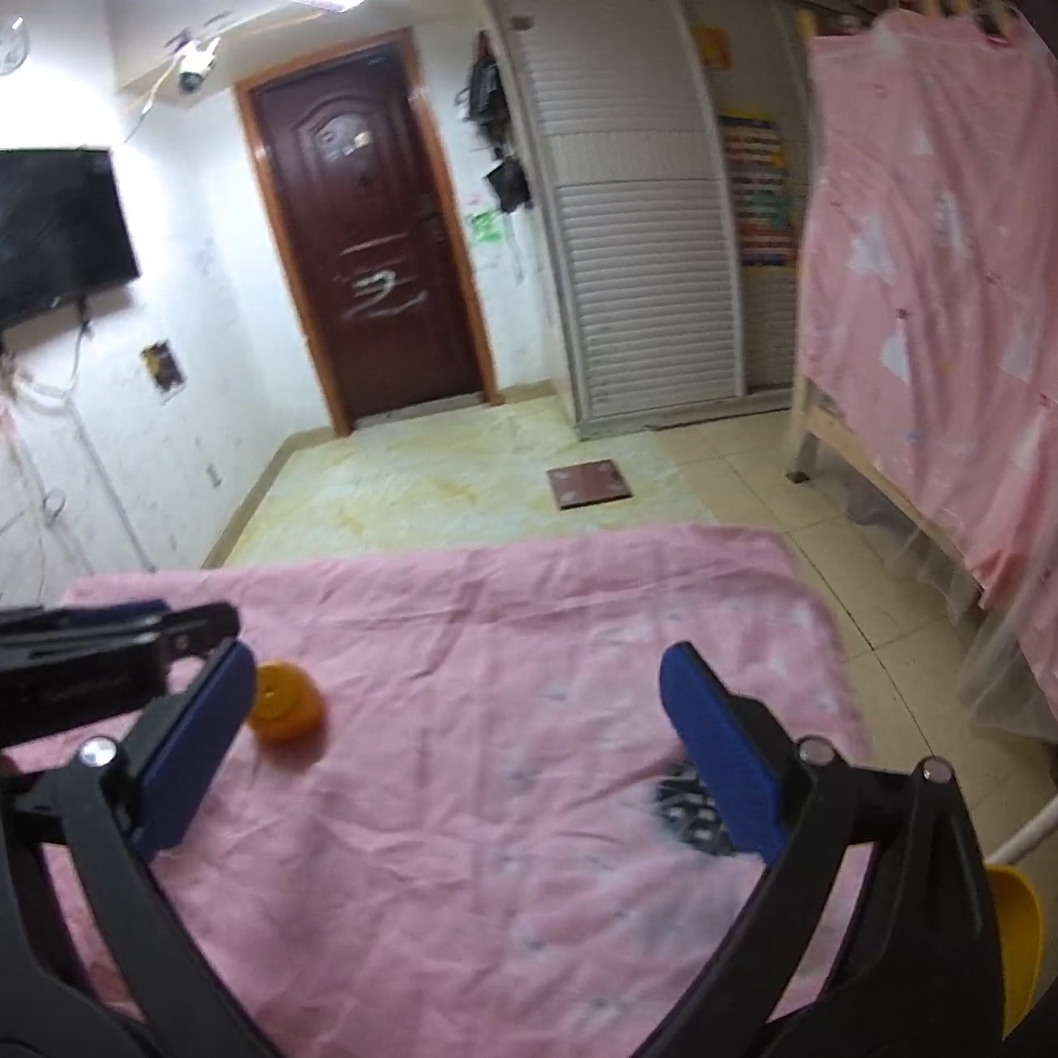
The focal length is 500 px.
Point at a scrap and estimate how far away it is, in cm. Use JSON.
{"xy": [679, 802], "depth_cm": 14.8}
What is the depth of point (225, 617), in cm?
18.4
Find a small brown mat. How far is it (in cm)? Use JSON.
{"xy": [592, 485], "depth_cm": 173.6}
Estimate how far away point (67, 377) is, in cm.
110.5
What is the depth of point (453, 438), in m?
2.32
